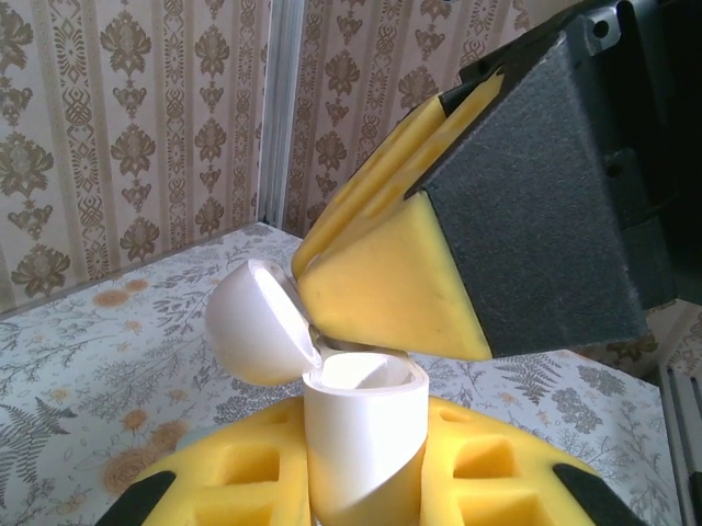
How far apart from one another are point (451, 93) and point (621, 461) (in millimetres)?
495

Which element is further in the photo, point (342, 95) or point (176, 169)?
point (342, 95)

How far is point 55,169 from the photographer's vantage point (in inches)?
20.15

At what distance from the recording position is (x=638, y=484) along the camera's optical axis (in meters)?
0.43

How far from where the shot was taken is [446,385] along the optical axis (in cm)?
51.2

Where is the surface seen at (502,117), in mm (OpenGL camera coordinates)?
(24, 24, -69)

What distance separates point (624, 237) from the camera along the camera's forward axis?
84 mm

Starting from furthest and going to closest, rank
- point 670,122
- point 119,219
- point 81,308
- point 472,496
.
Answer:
point 119,219
point 81,308
point 670,122
point 472,496

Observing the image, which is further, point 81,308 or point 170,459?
point 81,308

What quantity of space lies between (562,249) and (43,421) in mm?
461

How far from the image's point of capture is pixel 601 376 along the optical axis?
57.9 centimetres

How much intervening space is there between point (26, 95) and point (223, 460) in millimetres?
561

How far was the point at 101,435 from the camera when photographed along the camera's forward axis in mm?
377

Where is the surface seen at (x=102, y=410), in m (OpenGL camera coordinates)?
(-0.238, -0.139, -0.400)

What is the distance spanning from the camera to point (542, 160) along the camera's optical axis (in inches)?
2.81

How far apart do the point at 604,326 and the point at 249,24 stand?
75.8 cm

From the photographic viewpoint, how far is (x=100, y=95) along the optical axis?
527 mm

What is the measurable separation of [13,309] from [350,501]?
62.7 centimetres

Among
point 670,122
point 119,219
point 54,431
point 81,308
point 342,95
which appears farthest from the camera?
point 342,95

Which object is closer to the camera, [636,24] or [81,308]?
[636,24]

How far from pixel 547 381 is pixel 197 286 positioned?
49.1cm

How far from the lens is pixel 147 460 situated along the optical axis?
0.36m

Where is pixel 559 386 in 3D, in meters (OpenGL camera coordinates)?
(0.264, -0.158, -0.545)
